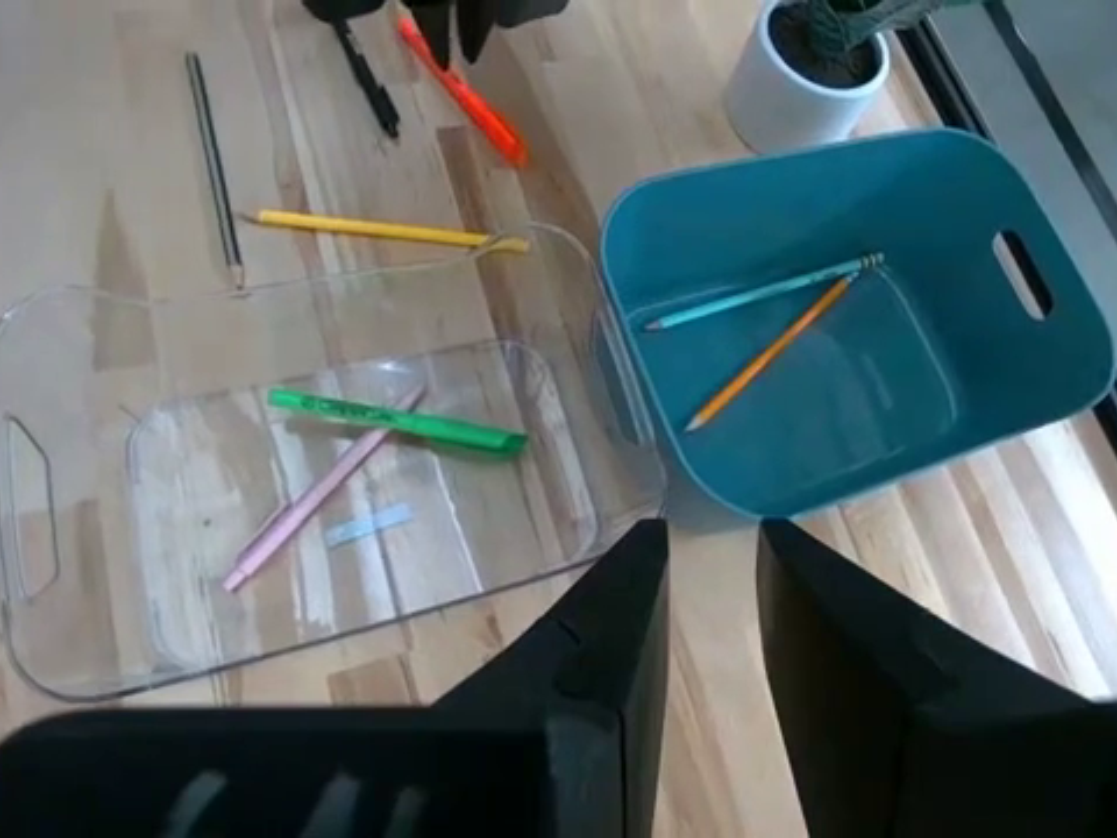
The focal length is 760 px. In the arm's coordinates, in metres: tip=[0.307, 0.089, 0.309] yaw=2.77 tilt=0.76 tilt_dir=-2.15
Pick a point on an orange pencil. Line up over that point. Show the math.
Orange pencil: pixel (771, 352)
Going straight down, the gripper lands at: (552, 674)
Offset right in the image ~ 0.136 m
Offset up in the image ~ 0.205 m
Image right, in the arm's axes = (cos(yaw), sin(yaw)) = (cos(2.77), sin(2.77)) = (-0.932, 0.363)
Image up, in the arm's axes = (-sin(yaw), cos(yaw)) = (-0.363, -0.932)
Move = offset right * image right + offset up * image up = 0.136 * (-0.932, 0.363) + 0.205 * (-0.363, -0.932) = (-0.201, -0.142) m
Target = tip + move = (0.307, 0.089) + (-0.201, -0.142) = (0.106, -0.053) m
Length of the move = sqrt((-0.201)**2 + (-0.142)**2) = 0.246 m
Lined up already (within 0.02 m)? 0.246 >= 0.02, so no
